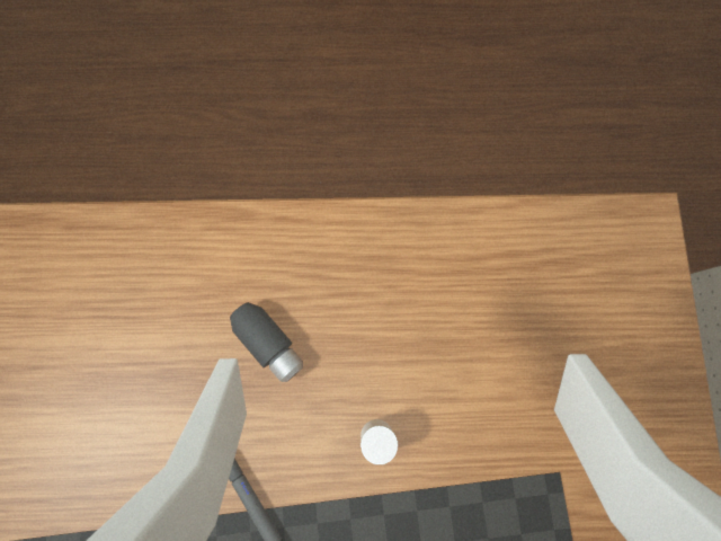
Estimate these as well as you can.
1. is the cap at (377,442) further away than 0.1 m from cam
yes
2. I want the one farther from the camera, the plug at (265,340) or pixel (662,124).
pixel (662,124)
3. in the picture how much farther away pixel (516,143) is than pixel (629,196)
0.96 m
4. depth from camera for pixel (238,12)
1.31 m
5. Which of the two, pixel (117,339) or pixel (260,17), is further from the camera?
pixel (260,17)
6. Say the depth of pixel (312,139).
1.24 m
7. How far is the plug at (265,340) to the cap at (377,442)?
0.08 m
